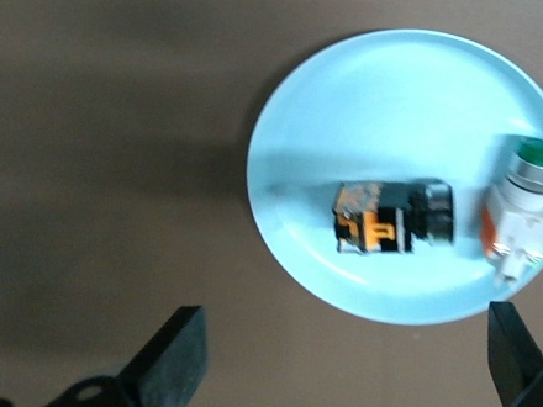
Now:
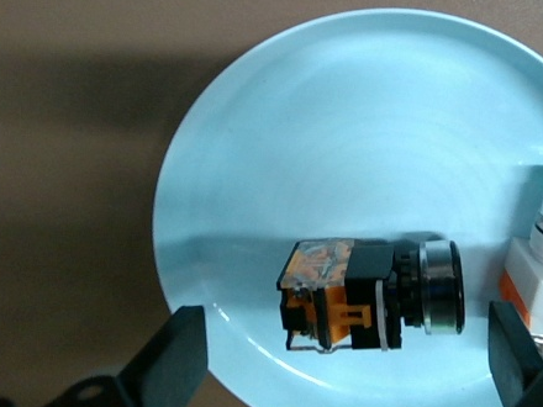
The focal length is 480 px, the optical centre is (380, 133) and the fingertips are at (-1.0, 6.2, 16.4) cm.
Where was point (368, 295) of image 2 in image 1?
[391, 218]
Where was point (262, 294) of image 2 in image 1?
[317, 216]
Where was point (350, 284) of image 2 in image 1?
[380, 211]
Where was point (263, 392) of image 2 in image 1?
[319, 282]
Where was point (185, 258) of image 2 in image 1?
[266, 192]
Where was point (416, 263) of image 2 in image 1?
[424, 199]
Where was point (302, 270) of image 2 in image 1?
[348, 201]
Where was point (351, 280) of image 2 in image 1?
[380, 208]
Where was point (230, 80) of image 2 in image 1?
[300, 74]
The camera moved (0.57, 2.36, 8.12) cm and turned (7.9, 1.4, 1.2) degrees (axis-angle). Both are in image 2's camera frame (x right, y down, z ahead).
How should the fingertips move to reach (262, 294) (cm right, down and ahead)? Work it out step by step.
Match in image 1: (317, 216)
Lens distortion: small
Corrected for the turn = (317, 216) rotated by (-7.9, -1.4, -1.2) degrees = (305, 288)
Disparity in x = 305 - 262 = 43 px
Pixels from centre = 305 - 380 = -75 px
Depth = (focal length · move right - pixels from centre · move ahead) / disparity = (480 · 0.57 - (-75) · 8.12) / 43 = (273.6 - (-609)) / 43 = 882.6 / 43 = 20.5 cm
Right of the camera = (x - centre x) · depth / focal length = (262 - 380) · 20.5 / 480 = -5.0 cm
Down from the camera = (y - centre y) · depth / focal length = (294 - 133) · 20.5 / 480 = 6.9 cm
From the fingertips = (right, down, depth) - fingertips = (-5.0, 6.9, 20.5) - (-1.0, 6.2, 16.4) = (-4.0, 0.7, 4.1) cm
Would closing now pinch that exact spot? no
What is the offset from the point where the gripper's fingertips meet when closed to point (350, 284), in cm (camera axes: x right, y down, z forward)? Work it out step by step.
Match in image 1: (380, 211)
Lens distortion: small
Corrected for the turn = (380, 211) rotated by (-7.9, -1.4, -1.2) degrees = (370, 281)
Disparity in x = 370 - 350 = 20 px
Pixels from centre = 370 - 380 = -10 px
Depth = (focal length · move right - pixels from centre · move ahead) / disparity = (480 · 0.57 - (-10) · 8.12) / 20 = (273.6 - (-81.2)) / 20 = 354.8 / 20 = 17.7 cm
Right of the camera = (x - centre x) · depth / focal length = (350 - 380) · 17.7 / 480 = -1.1 cm
Down from the camera = (y - centre y) · depth / focal length = (284 - 133) · 17.7 / 480 = 5.6 cm
From the fingertips = (right, down, depth) - fingertips = (-1.1, 5.6, 17.7) - (-1.0, 6.2, 16.4) = (-0.1, -0.6, 1.3) cm
Would closing now pinch that exact spot? maybe
